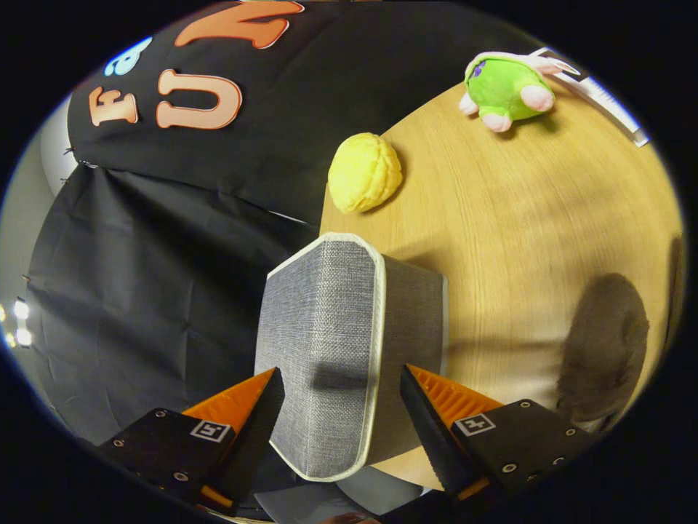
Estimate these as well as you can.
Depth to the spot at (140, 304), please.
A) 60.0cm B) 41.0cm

A

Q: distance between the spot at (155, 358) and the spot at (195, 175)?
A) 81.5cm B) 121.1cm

A

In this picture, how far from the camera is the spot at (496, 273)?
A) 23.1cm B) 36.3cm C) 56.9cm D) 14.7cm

A

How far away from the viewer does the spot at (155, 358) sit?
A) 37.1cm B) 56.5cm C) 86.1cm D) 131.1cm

B

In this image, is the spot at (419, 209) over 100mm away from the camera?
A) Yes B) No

A

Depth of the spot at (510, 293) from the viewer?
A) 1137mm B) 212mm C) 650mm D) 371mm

B

